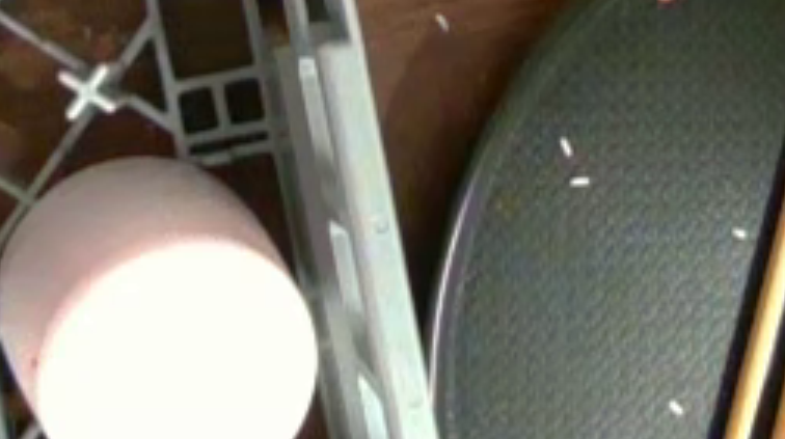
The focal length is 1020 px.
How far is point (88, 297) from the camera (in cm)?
20.2
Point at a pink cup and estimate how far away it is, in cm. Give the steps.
Pixel: (157, 328)
Edges: (29, 405), (281, 262)
Span in the image = √((281 − 29)² + (405 − 262)²) = 290 px
True span ≈ 5.7 cm
Distance = focal length × true span / span in the image = 1020 × 5.7 / 290 = 20.0 cm
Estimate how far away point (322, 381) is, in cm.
29.9
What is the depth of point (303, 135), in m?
0.26
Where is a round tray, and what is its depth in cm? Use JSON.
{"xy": [640, 228], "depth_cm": 33.5}
